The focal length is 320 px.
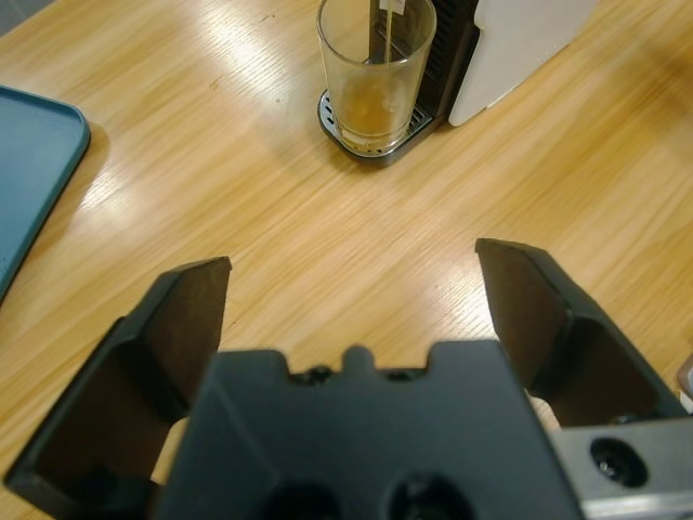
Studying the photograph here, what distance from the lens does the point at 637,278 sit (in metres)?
0.27

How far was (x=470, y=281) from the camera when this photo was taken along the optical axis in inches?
10.54

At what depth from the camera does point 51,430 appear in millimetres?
54

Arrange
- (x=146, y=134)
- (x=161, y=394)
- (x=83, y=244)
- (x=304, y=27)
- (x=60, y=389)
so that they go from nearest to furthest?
(x=161, y=394) < (x=60, y=389) < (x=83, y=244) < (x=146, y=134) < (x=304, y=27)

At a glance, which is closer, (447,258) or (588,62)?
(447,258)

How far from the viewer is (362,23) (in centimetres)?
23.4

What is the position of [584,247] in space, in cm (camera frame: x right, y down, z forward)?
(19.6, -2.8, 27.3)

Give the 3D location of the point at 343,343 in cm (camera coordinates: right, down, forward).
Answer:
(-0.8, 5.1, 25.8)

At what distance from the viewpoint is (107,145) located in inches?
11.67

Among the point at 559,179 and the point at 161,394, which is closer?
the point at 161,394

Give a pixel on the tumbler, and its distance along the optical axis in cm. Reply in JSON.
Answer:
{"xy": [375, 67], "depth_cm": 19.1}

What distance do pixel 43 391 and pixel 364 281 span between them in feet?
0.89

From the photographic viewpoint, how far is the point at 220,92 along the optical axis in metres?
0.31

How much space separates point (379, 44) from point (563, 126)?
0.19 metres

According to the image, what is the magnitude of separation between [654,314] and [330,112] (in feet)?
1.04

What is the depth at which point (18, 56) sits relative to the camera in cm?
32.0

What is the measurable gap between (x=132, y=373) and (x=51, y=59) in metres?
0.44

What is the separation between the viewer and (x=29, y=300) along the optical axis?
0.27m
